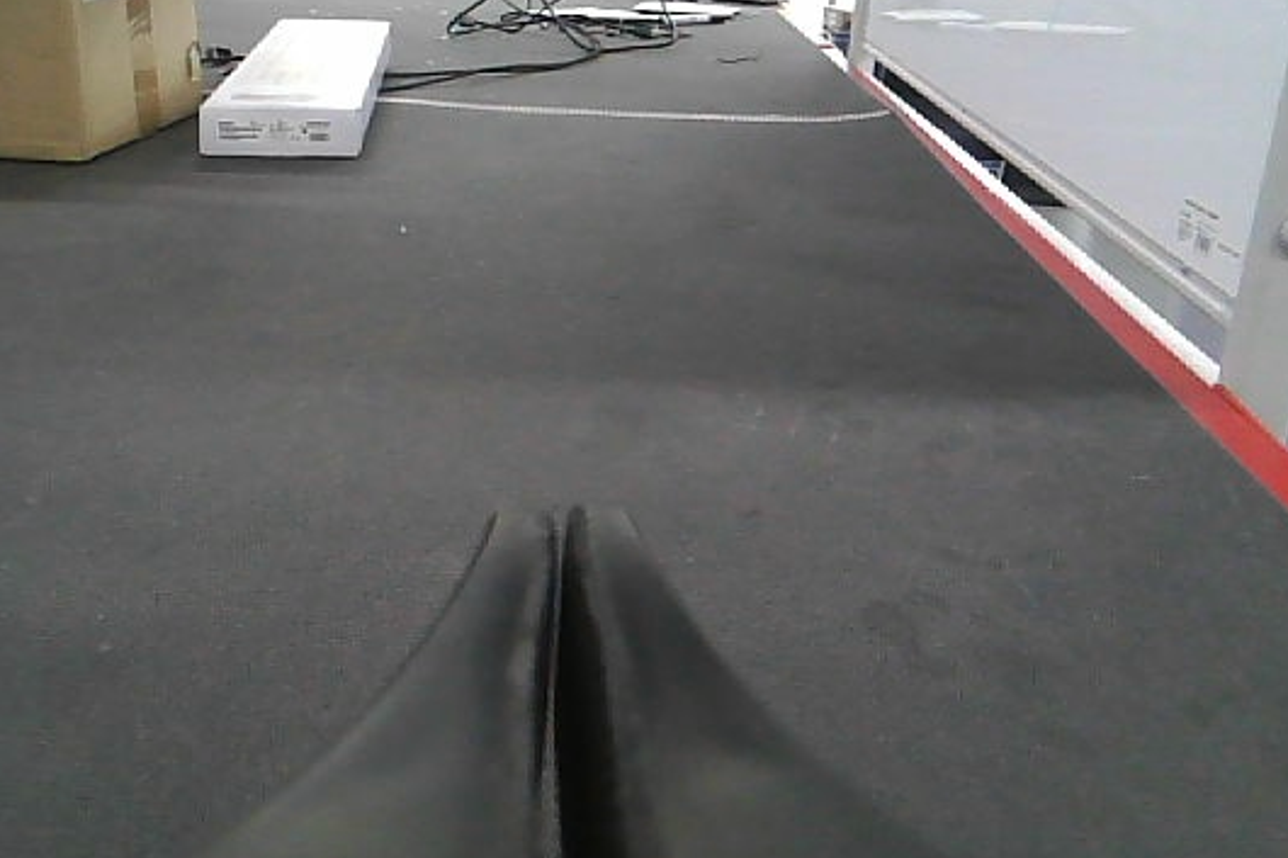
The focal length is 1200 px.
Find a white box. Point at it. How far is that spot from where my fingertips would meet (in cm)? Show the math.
Where the fingertips would meet: at (561, 597), depth ~ 12.0 cm
White box: at (300, 98), depth ~ 108.0 cm
Ahead = object depth - fingertip depth = 108.0 - 12.0 = 96.0 cm
Right of the fingertips ~ -23.3 cm
Down from the fingertips ~ -20.8 cm
Total distance = sqrt(ahead**2 + right**2 + down**2) = sqrt(96.0**2 + (-23.3)**2 + (-20.8)**2) = 101.0 cm
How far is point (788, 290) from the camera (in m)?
0.772
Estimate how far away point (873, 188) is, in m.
1.022
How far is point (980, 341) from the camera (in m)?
0.692
